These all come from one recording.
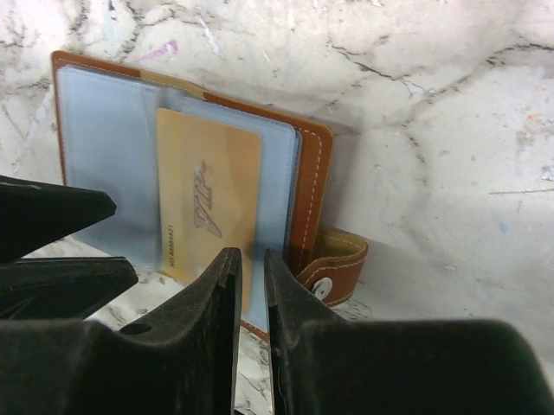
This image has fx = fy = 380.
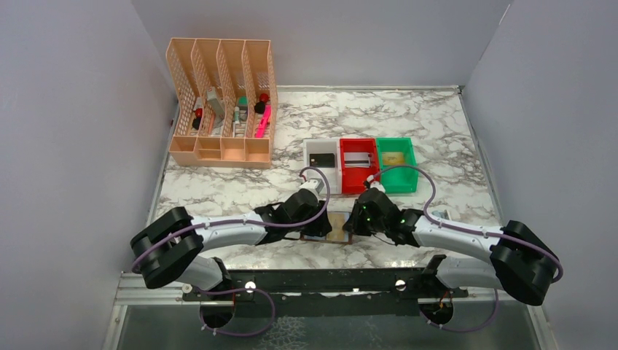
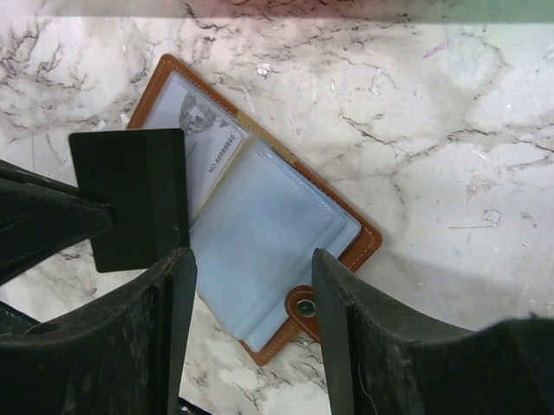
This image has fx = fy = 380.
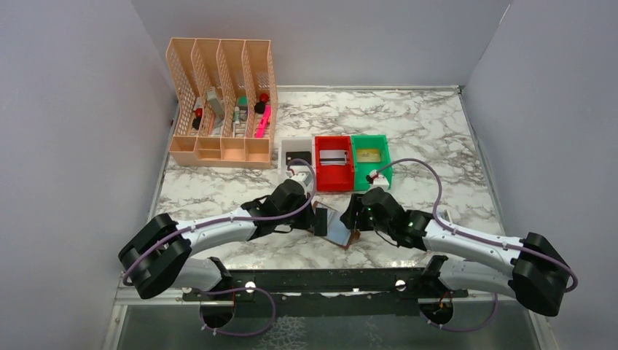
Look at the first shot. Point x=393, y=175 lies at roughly 13.4 cm from the camera.
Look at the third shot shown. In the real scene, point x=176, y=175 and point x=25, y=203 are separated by 6.9 cm, point to point.
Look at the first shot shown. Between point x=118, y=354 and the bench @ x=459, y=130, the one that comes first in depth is point x=118, y=354.
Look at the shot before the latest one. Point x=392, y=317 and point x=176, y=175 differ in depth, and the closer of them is point x=392, y=317.
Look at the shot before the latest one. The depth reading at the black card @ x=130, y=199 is 19.4 cm.
